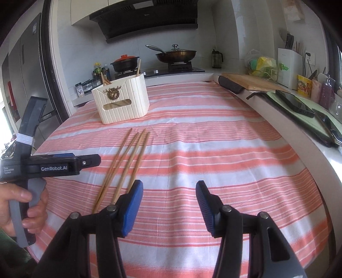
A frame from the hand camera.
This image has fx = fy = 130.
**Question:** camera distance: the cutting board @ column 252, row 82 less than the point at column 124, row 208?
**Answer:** No

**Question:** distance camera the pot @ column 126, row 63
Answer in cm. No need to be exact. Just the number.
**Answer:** 84

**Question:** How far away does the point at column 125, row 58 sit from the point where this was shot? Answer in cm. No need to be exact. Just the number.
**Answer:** 82

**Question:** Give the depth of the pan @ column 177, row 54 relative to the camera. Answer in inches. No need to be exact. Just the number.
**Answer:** 30

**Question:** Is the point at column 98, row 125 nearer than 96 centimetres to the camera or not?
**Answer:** Yes

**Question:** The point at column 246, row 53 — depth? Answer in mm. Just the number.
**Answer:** 607

